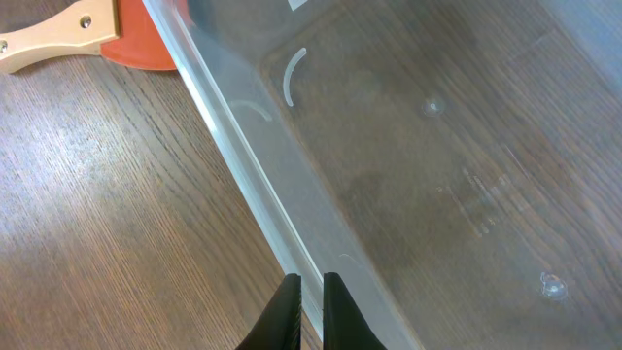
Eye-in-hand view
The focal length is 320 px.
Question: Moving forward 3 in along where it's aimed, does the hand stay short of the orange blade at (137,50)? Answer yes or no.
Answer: Yes.

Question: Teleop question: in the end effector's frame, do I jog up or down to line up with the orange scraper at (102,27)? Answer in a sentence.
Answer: To aim directly at the orange scraper at (102,27), the end effector must shift, in its own frame, up.

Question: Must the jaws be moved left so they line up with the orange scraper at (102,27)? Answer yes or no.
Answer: Yes.

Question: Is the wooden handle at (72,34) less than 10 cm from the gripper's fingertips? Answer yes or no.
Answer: No.

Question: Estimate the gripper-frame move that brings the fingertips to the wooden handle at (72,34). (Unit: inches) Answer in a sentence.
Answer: In the tool frame, the offset from the fingertips to the wooden handle at (72,34) is 6.8 in to the left, 2.7 in up and 6.9 in forward.

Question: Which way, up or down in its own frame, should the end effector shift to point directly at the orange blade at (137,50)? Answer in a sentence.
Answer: To aim directly at the orange blade at (137,50), the end effector must shift, in its own frame, up.

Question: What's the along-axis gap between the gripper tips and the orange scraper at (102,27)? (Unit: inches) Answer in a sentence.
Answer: The approach depth from the fingertips to the orange scraper at (102,27) is about 6.8 in.

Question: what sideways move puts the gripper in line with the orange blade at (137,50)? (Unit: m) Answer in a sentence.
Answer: The sideways correction needed to align the end effector with the orange blade at (137,50) is 0.121 m to the left.

